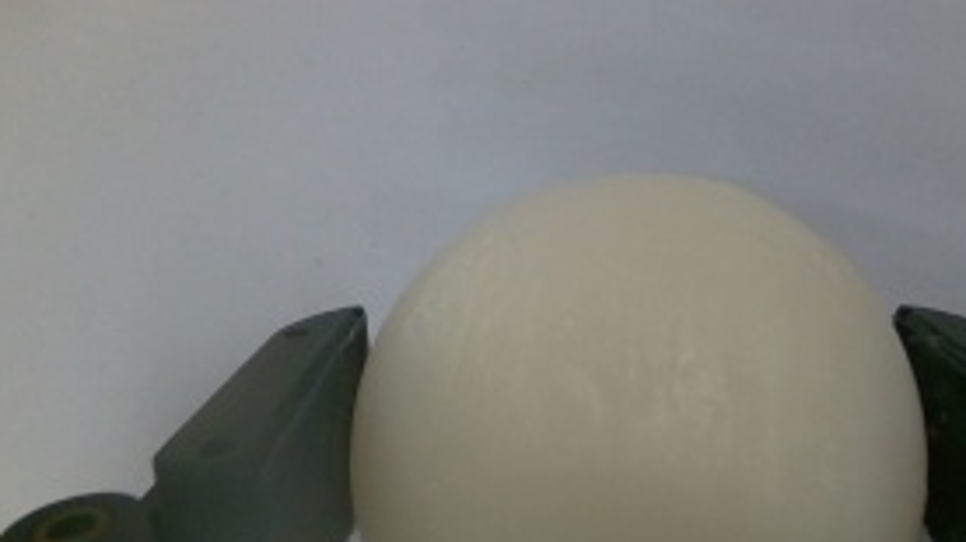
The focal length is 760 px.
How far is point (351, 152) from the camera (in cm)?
14.7
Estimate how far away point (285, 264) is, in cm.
14.0
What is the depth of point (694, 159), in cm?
13.5
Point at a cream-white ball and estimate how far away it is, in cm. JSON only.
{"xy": [638, 438], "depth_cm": 7.1}
